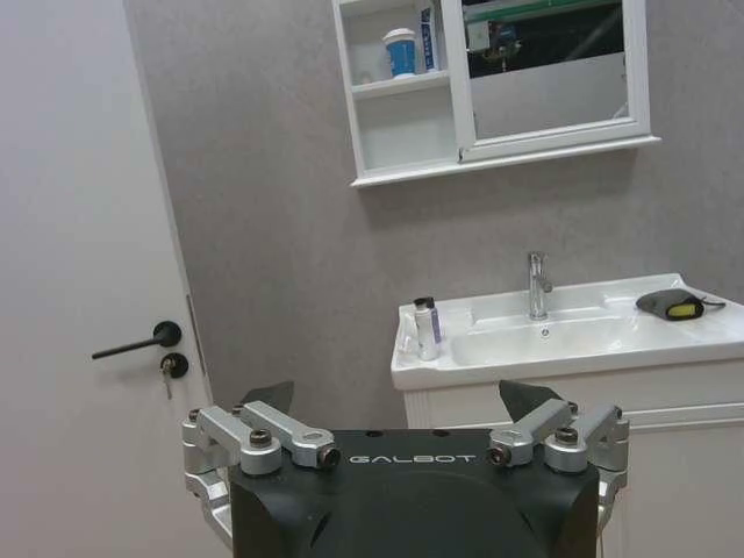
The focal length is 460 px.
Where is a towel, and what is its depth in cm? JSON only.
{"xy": [670, 305], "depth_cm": 107.9}
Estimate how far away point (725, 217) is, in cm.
121.8
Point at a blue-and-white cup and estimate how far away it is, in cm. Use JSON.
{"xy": [401, 52], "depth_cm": 117.0}
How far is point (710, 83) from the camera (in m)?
1.16
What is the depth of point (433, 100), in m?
1.22
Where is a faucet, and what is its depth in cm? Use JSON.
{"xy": [535, 286], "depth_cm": 124.0}
